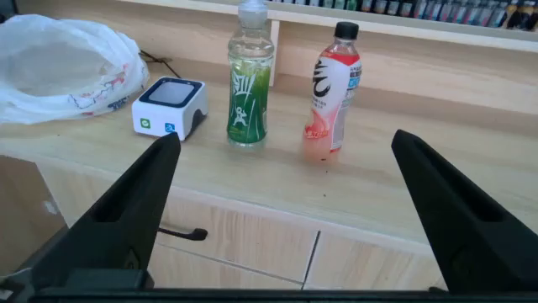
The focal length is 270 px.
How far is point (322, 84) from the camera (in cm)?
36.9
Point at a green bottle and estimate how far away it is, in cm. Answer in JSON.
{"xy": [249, 80], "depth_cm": 38.8}
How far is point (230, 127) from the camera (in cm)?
45.2
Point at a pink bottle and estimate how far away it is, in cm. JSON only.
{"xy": [332, 92], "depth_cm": 37.0}
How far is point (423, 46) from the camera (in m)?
0.644
